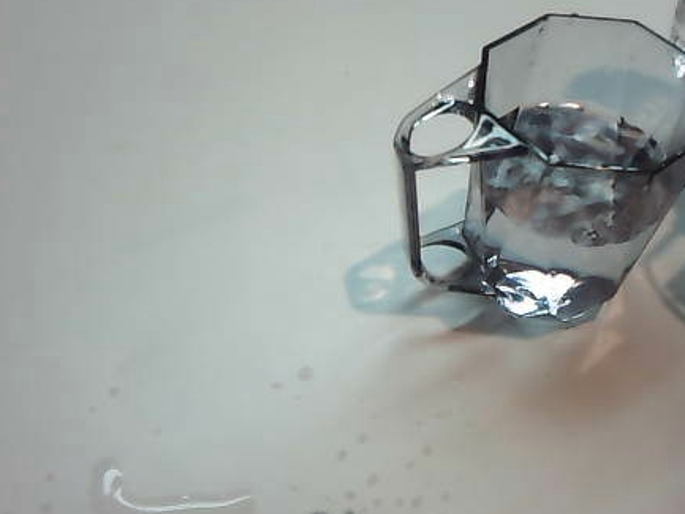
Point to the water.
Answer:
[573,176]

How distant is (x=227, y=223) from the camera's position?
0.339 m

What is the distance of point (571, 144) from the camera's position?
27.6 centimetres

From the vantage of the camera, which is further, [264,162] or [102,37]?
[102,37]

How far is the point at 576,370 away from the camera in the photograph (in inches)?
11.25

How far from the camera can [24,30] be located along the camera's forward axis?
1.410ft

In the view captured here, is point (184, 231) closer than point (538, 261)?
No

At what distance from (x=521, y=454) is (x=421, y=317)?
7.0 centimetres

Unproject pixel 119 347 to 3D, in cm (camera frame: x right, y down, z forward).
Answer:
(-9.0, 3.7, 30.2)

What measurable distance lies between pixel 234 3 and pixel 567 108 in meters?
0.244

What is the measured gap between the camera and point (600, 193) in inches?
9.00

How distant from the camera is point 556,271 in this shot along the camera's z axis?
0.271 meters

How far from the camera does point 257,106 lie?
38.7cm

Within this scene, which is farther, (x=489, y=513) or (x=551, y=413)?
(x=551, y=413)

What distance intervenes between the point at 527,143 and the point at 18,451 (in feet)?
0.705

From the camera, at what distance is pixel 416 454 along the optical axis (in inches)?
10.56

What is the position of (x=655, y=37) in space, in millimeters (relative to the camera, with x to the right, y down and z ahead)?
(110, -77, 246)

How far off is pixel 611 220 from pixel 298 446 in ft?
0.464
